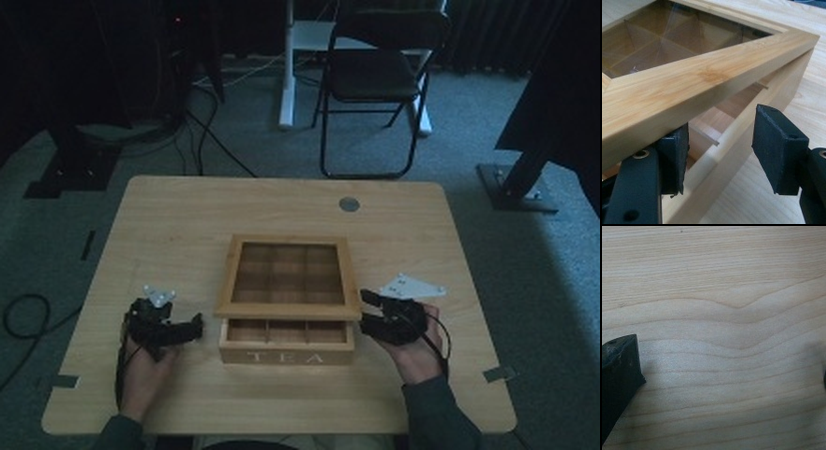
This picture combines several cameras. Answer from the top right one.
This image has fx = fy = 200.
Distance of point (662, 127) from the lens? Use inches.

2.8 in

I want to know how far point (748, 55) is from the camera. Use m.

0.138 m

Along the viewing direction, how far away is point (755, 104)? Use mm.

166 mm

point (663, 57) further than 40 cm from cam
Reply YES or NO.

NO

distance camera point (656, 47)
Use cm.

23.4 cm

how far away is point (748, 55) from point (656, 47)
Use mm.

137 mm

